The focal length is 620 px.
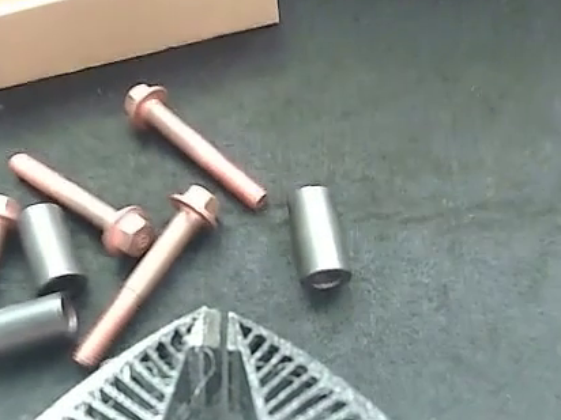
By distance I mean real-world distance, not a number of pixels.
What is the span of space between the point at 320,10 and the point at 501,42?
3.29 inches

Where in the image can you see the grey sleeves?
(316,237)

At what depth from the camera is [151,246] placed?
9.51 inches

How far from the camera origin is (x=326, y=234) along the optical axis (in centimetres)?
22.4

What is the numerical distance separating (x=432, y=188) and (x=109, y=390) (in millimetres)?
173

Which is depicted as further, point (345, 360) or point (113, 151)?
point (113, 151)

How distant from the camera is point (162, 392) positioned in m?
0.105

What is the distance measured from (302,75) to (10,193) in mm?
140

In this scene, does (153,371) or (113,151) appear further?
(113,151)

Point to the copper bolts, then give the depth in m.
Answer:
(202, 152), 0.253 m

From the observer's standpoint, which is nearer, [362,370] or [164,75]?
[362,370]

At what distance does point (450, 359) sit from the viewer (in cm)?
21.1

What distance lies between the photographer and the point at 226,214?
0.815 ft

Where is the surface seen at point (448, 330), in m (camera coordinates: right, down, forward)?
(0.058, 0.042, 0.216)

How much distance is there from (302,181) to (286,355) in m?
0.142

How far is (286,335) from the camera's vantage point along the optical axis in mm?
219

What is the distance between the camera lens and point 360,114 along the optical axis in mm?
268

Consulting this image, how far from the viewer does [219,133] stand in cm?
27.0

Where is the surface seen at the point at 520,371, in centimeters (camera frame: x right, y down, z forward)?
(7.8, 5.3, 20.7)
